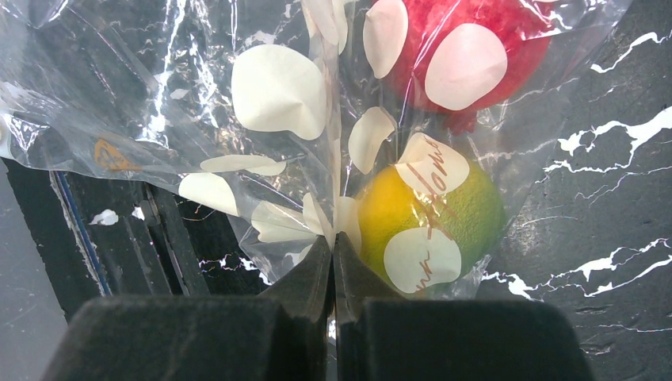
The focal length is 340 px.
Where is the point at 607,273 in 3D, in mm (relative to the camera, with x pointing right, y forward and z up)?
(141, 177, -41)

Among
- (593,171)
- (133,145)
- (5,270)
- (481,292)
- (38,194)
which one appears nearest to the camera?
(593,171)

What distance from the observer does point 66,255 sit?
28.4 centimetres

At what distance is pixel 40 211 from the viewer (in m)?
0.284

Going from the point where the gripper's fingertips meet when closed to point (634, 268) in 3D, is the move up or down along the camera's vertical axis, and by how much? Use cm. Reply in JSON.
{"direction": "down", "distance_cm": 1.9}

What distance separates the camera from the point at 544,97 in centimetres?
17.2

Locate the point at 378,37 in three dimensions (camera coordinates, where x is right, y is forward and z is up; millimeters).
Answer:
(21, 170, 78)

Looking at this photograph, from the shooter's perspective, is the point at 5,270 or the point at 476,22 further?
the point at 5,270

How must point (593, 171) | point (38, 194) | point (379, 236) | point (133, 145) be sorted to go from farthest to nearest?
point (38, 194) → point (133, 145) → point (593, 171) → point (379, 236)

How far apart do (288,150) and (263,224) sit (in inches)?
1.69

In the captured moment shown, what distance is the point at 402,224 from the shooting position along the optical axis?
0.139m

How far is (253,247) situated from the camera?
0.747ft

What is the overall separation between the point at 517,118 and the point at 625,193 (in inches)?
2.50

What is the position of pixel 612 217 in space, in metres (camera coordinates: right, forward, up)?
(0.140, 0.172, -0.012)

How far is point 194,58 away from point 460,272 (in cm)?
20.0

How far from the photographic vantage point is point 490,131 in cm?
18.2

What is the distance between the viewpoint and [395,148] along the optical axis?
0.172 metres

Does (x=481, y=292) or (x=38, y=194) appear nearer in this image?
(x=481, y=292)

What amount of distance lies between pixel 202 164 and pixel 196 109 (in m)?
0.039

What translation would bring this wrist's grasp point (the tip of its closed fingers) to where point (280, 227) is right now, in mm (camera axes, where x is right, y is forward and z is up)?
(-28, 37, 1)

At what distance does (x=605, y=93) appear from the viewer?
16.5 centimetres

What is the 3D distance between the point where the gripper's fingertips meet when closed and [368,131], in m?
0.060

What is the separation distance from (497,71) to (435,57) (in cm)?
2.7

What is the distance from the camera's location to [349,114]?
7.16 inches

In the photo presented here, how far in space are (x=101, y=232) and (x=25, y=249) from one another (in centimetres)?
8.8

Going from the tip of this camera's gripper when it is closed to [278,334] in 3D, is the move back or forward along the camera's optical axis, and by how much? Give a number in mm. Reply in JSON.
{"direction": "back", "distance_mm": 112}
